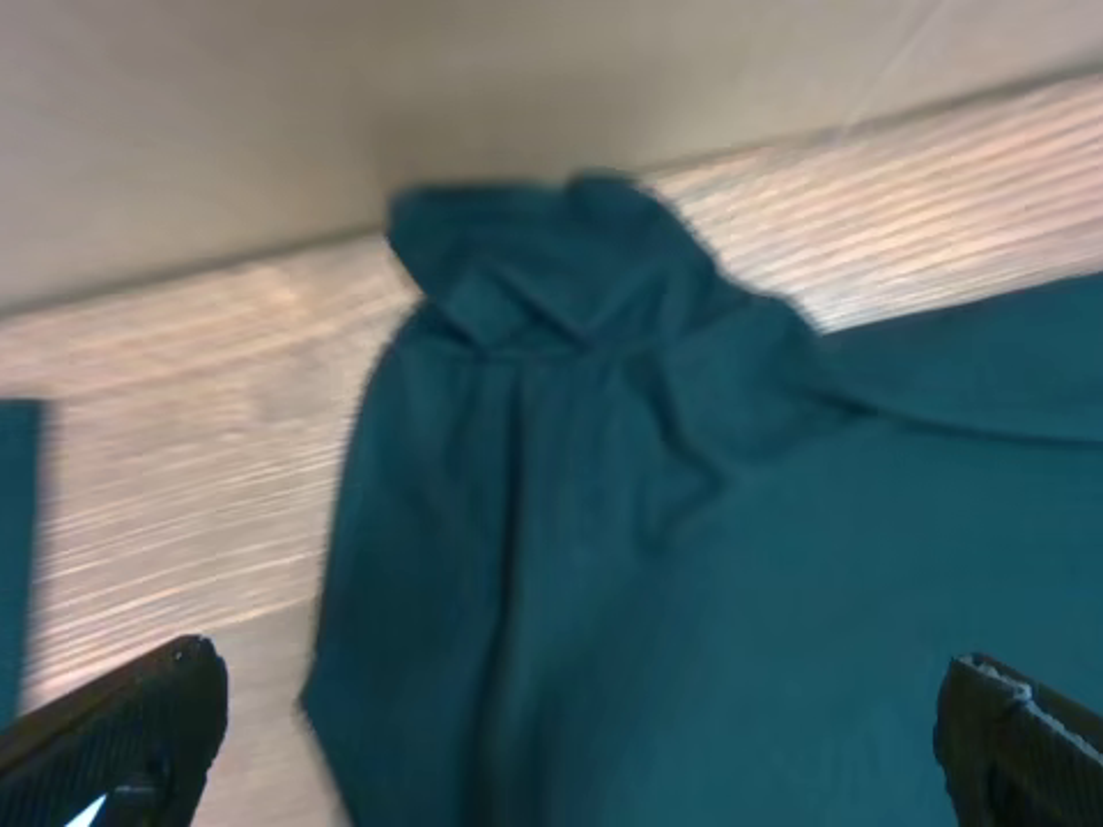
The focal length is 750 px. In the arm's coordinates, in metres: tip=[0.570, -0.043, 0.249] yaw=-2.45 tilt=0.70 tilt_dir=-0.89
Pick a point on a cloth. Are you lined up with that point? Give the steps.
Cloth: at (704, 513)
Spot straight below the gripper: (579, 621)
Offset right in the picture: about 0.058 m
Offset up in the picture: about 0.050 m
Picture right, in the arm's axes = (cos(yaw), sin(yaw)) = (cos(-2.45), sin(-2.45)) = (-0.770, -0.638)
Picture up, in the arm's axes = (-sin(yaw), cos(yaw)) = (0.638, -0.770)
Move = offset right * picture right + offset up * picture up = 0.058 * (-0.770, -0.638) + 0.050 * (0.638, -0.770) = (-0.013, -0.076) m
New position = tip + move = (0.570, -0.043) + (-0.013, -0.076) = (0.557, -0.119) m
Length of the move = sqrt((-0.013)^2 + (-0.076)^2) = 0.077 m
Lined up (within 0.02 m)? 0.077 >= 0.02, so no
